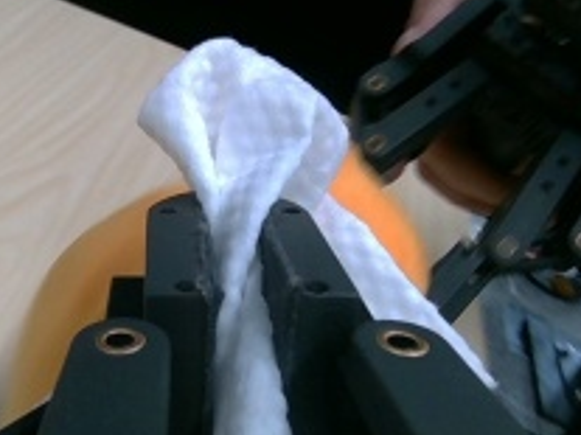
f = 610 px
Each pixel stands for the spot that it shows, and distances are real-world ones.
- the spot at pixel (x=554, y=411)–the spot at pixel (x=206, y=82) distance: 1428 millimeters
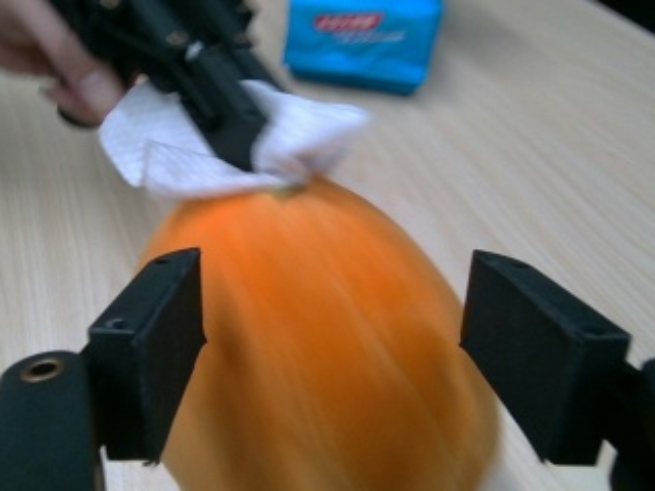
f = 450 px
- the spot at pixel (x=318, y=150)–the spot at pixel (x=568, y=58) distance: 386 millimeters
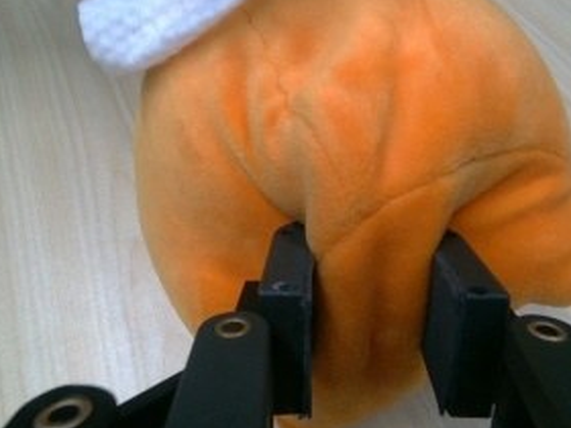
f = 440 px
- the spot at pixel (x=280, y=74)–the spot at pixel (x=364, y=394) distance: 75 millimeters
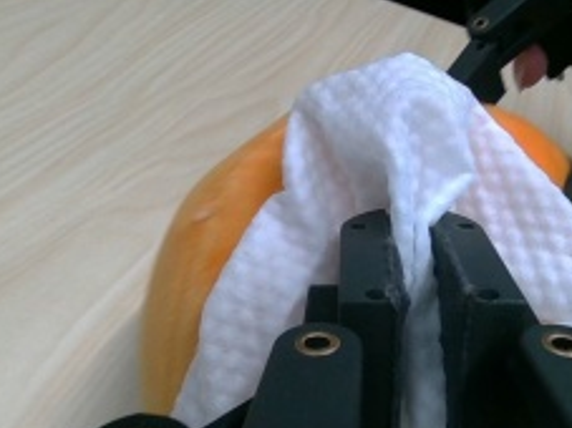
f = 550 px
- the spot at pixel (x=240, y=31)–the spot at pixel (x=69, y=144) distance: 159 millimeters
